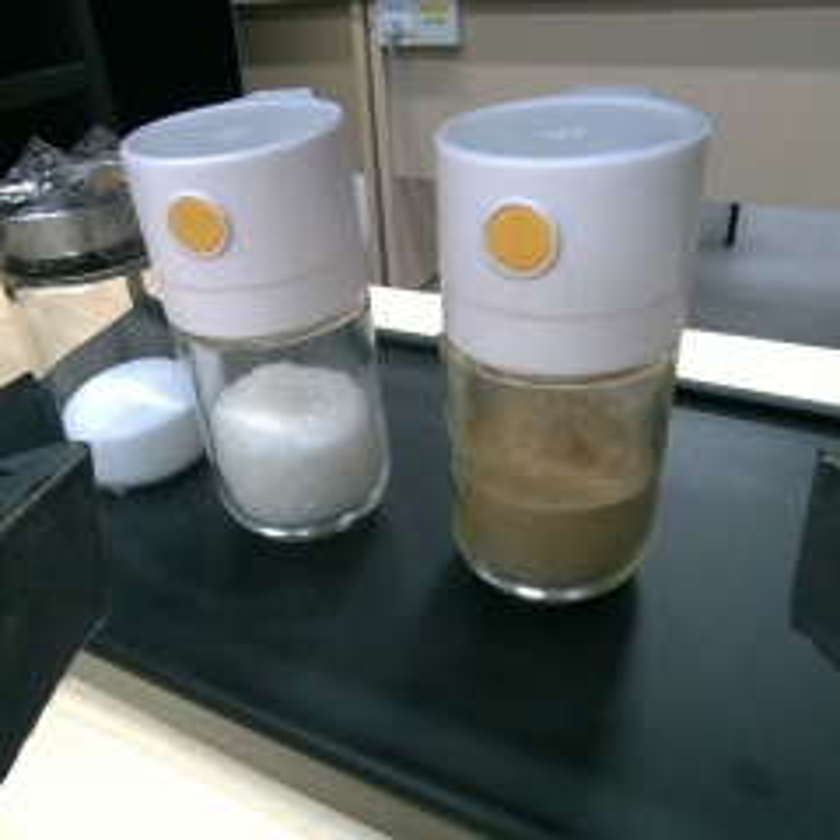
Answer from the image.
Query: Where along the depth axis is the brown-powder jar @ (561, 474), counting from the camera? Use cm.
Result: 18.9 centimetres.
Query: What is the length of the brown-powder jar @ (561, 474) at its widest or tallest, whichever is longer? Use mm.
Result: 134 millimetres.
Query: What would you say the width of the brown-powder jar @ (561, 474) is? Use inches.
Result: 2.1 inches.
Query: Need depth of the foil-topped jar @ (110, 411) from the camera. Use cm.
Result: 26.5 centimetres.
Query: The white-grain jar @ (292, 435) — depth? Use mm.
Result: 224 millimetres.
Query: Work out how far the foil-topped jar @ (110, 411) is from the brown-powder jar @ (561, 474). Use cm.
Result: 15.9 centimetres.
